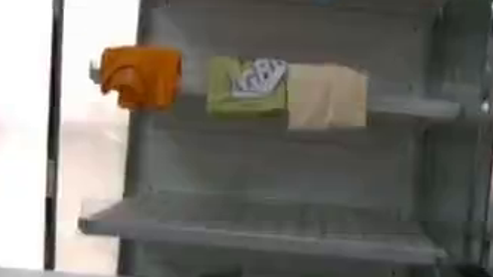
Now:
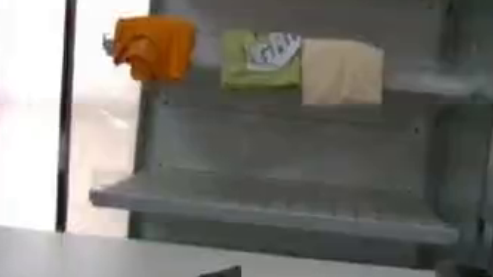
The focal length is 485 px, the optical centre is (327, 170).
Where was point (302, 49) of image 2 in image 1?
[288, 75]
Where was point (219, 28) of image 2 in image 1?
[206, 54]
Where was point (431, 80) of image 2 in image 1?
[415, 103]
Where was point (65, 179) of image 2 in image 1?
[53, 206]
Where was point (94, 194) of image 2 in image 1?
[82, 222]
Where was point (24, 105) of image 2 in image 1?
[14, 132]
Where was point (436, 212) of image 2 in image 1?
[424, 231]
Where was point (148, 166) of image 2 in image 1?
[138, 192]
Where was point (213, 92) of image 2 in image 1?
[201, 119]
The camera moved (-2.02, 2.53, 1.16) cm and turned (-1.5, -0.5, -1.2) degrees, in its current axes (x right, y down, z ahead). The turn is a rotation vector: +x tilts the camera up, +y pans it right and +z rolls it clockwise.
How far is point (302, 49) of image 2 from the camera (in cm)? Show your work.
In image 1: (288, 75)
Lens distortion: small
Corrected for the turn = (288, 75) rotated by (1.5, 0.5, 1.2) degrees = (294, 61)
Shift in y = 61 - 49 = 12 px
Pixels from centre = 61 - 170 = -109 px
Depth = (focal length · move down - pixels from centre · move ahead) / shift = (485 · 2.53 - (-109) · 1.16) / 12 = (1227.05 - (-126.44)) / 12 = 1353.49 / 12 = 112.8 cm
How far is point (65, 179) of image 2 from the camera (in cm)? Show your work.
In image 1: (53, 206)
Lens distortion: small
Corrected for the turn = (53, 206) rotated by (1.5, 0.5, 1.2) degrees = (58, 187)
Shift in y = 187 - 179 = 8 px, too small to triangulate
Depth ≈ 106.0 cm
